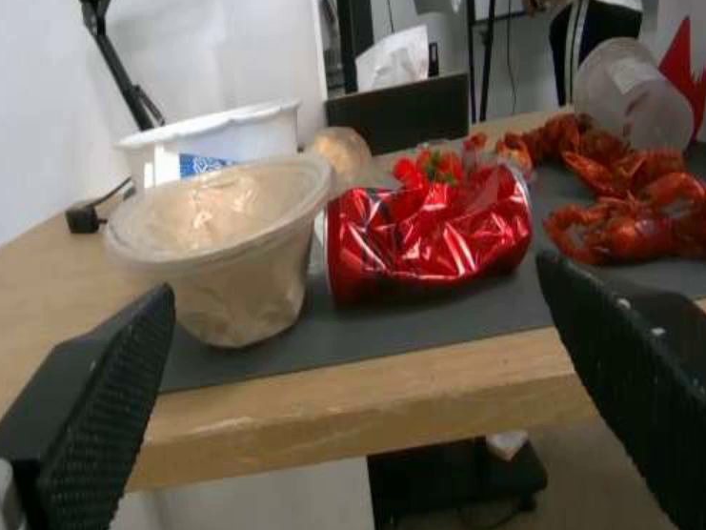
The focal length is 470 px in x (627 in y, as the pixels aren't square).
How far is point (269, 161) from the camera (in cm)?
39.1
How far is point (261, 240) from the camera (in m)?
0.22
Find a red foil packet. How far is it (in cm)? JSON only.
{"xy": [430, 237], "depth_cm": 29.1}
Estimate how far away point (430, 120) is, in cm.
73.4
